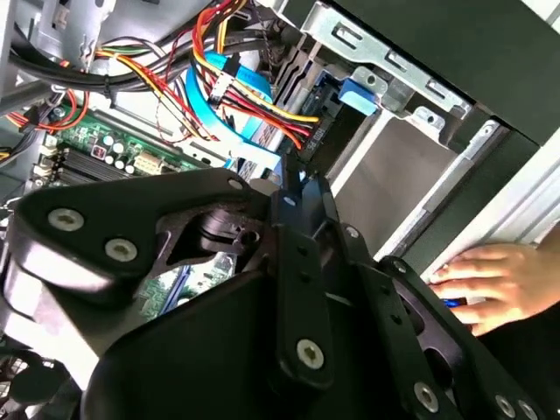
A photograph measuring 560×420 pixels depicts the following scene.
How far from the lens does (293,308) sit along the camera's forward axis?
0.074 m

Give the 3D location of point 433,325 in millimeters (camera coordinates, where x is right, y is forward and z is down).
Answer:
(47, 104, 35)

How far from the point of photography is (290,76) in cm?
22.1

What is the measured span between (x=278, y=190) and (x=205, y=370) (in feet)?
0.233

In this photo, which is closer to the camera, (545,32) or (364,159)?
(545,32)

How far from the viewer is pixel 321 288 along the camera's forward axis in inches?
3.29

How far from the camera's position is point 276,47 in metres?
0.237

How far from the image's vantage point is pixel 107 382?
5.4cm

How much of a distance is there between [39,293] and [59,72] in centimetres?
20.1

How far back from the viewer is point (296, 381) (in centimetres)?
6.0

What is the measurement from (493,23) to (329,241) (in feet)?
0.343

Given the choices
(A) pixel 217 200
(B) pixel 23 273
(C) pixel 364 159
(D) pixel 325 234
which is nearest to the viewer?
(B) pixel 23 273

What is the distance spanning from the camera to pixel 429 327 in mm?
105

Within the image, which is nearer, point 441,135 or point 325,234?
point 325,234

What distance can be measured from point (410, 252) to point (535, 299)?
313mm

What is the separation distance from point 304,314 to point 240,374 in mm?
18

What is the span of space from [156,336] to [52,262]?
2.4 centimetres

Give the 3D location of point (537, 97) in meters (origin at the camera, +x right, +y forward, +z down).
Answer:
(0.110, 0.145, -0.047)

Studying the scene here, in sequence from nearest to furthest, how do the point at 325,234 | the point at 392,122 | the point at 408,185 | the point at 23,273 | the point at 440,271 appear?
1. the point at 23,273
2. the point at 325,234
3. the point at 408,185
4. the point at 392,122
5. the point at 440,271

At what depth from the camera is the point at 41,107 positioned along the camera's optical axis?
26.2 centimetres

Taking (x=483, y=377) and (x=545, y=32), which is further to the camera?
(x=545, y=32)

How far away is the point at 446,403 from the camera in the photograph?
0.069 meters

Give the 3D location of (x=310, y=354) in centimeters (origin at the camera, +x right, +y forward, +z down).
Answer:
(0.6, 6.6, 2.8)
